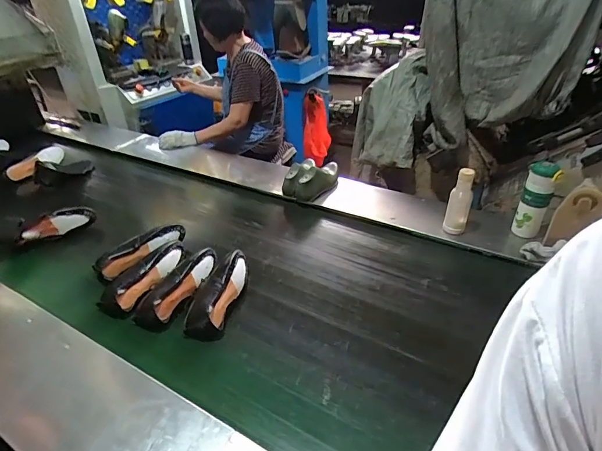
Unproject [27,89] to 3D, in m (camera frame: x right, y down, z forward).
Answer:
(-1.575, -0.781, 2.170)

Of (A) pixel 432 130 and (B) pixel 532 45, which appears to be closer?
(B) pixel 532 45

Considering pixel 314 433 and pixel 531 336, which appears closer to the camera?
pixel 531 336

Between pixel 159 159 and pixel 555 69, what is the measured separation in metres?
1.910

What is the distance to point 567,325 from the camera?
182 millimetres

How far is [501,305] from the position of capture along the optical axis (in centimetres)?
95.3

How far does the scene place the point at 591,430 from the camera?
170 millimetres

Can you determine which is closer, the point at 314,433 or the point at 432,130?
the point at 314,433

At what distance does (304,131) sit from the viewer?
100.36 inches

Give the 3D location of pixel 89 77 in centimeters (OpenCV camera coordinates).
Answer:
(-121.9, -85.6, 217.3)

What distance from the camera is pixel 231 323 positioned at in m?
0.939

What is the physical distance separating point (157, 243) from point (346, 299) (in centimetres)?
57.4

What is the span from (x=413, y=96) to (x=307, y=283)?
3.344ft

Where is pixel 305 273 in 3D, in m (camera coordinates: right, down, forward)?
(0.014, 0.138, 1.088)

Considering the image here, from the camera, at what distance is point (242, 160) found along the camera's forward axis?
177.4 cm

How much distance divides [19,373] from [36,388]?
83 mm

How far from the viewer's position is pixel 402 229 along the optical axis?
1.222m

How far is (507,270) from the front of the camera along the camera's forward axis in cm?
104.0

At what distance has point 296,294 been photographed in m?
1.021

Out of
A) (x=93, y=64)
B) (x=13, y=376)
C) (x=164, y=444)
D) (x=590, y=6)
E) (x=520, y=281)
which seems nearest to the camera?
(x=164, y=444)

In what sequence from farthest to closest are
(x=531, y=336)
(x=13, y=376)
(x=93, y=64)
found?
(x=93, y=64)
(x=13, y=376)
(x=531, y=336)

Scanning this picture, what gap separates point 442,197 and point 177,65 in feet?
6.286

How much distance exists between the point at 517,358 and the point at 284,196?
4.039 feet
